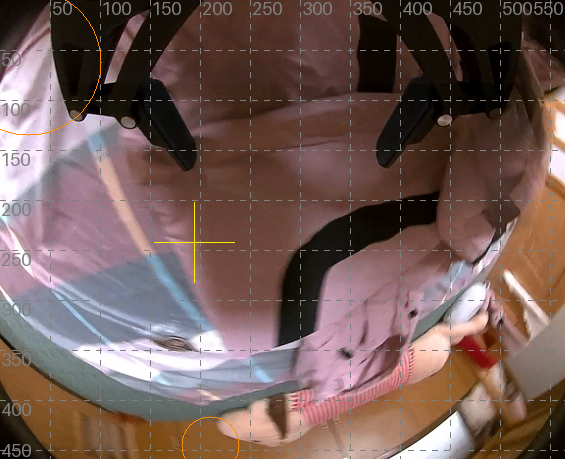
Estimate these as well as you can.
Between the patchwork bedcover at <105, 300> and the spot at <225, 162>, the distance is 23.1 centimeters.
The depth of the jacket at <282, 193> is 15.4 centimeters.
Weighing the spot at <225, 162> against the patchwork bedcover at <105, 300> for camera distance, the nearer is the spot at <225, 162>.
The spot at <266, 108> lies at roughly 12.1 centimeters from the camera.
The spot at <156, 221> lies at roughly 16.4 centimeters from the camera.
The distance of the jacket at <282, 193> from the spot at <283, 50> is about 10.0 centimeters.
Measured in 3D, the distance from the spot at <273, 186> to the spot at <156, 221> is 10.7 centimeters.
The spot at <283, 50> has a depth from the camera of 9.8 centimeters.
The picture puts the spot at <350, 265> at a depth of 20.5 centimeters.
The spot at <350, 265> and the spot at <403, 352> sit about 30.5 centimeters from each other.
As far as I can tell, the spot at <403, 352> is 33.7 centimeters from the camera.
